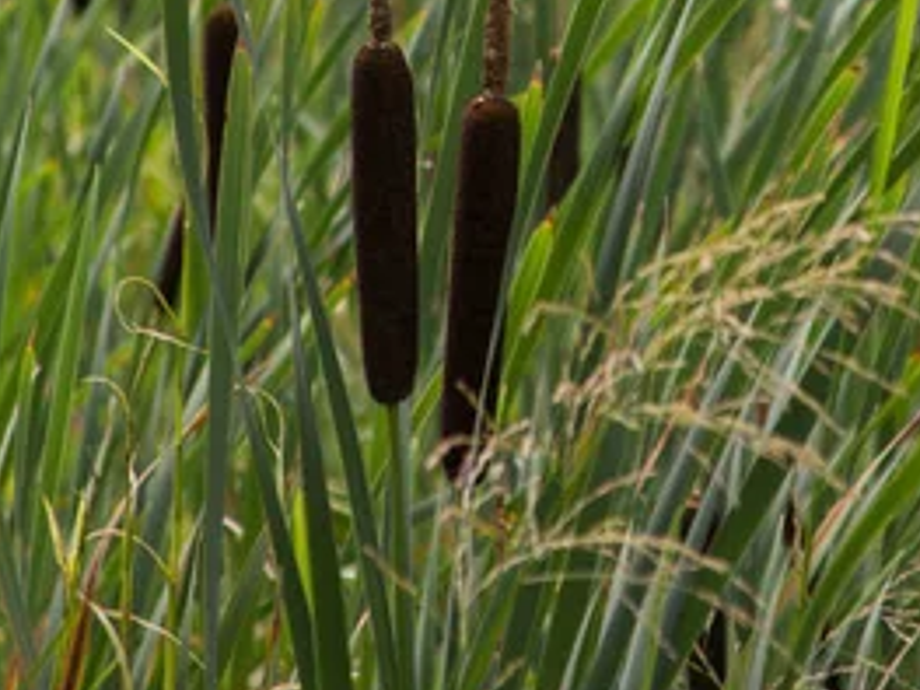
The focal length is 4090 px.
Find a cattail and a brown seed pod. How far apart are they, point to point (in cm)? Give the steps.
Cattail: pixel (386, 145), depth ~ 161.0 cm
Brown seed pod: pixel (477, 274), depth ~ 166.1 cm
Offset across the image ~ 6.6 cm
Depth offset = 166.1 - 161.0 = 5.1 cm
Distance = sqrt(offset across the image**2 + depth offset**2) = sqrt(6.6**2 + 5.1**2) = 8.3 cm
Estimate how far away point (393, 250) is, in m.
1.628
